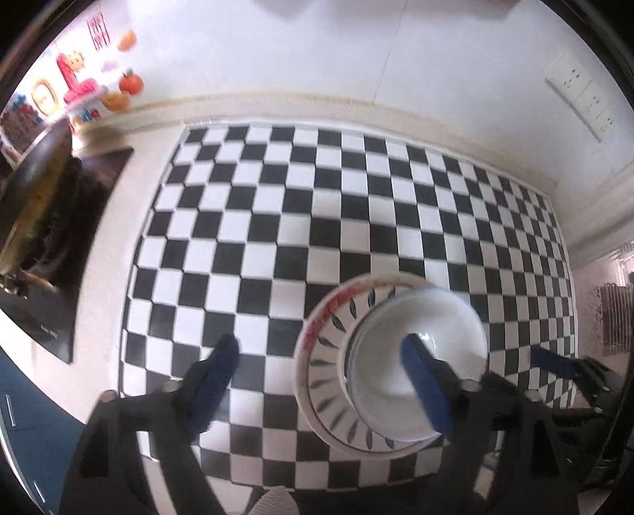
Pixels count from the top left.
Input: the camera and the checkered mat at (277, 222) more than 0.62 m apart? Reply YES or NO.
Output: NO.
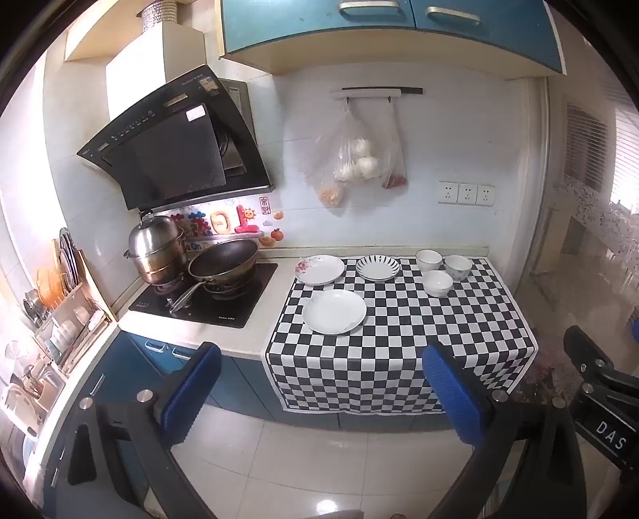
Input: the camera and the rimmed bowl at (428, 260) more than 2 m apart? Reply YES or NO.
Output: NO.
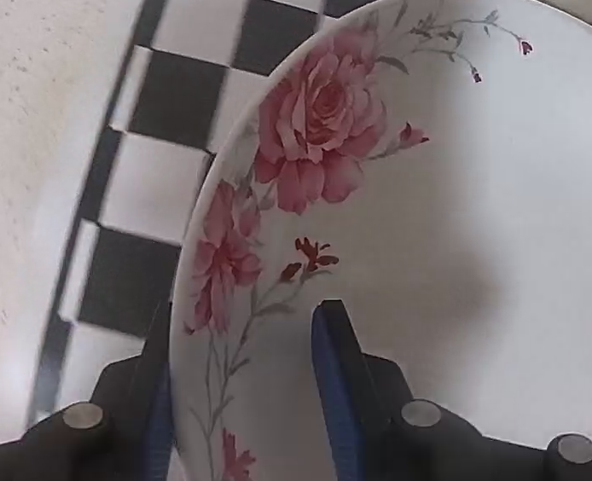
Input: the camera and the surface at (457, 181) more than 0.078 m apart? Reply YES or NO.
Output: YES.
